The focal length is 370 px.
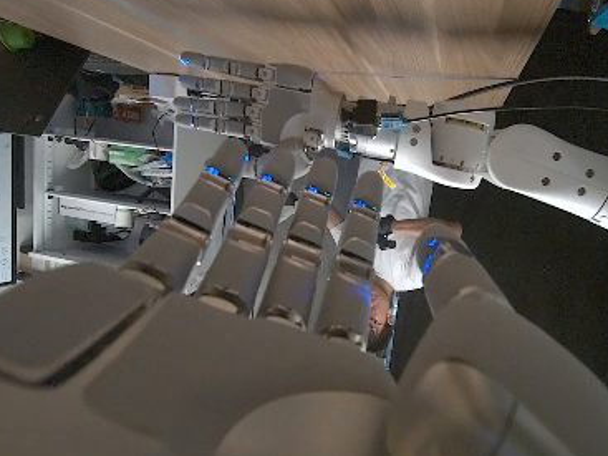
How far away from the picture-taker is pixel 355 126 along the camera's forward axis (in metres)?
0.504

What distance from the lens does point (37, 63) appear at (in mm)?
767

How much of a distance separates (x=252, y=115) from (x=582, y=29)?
5.451ft

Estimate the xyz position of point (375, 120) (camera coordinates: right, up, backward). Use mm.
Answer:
(97, 132, -480)

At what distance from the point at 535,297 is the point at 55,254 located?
8.172 feet

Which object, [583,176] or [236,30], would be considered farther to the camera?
[236,30]

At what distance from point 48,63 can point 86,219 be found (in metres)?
1.684

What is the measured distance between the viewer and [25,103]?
74.5 centimetres

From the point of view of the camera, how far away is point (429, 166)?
499 millimetres

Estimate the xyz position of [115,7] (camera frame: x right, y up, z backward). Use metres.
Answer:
(-0.220, 0.242, -0.471)

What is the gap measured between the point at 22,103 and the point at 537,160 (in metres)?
0.871

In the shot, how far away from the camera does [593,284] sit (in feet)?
5.015

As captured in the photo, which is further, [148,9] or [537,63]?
[537,63]

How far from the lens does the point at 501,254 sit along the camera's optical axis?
168.0 cm

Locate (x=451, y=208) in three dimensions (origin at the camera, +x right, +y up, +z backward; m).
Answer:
(0.744, 0.092, -1.755)

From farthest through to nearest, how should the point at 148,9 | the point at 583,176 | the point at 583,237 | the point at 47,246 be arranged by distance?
the point at 47,246 → the point at 583,237 → the point at 148,9 → the point at 583,176

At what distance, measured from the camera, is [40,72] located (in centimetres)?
76.0

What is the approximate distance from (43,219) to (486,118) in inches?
93.01

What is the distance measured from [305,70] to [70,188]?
2120 mm

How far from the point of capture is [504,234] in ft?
5.473

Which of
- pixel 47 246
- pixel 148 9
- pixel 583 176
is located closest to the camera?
pixel 583 176

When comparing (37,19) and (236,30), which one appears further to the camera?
(37,19)

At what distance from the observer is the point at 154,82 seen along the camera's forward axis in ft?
2.747
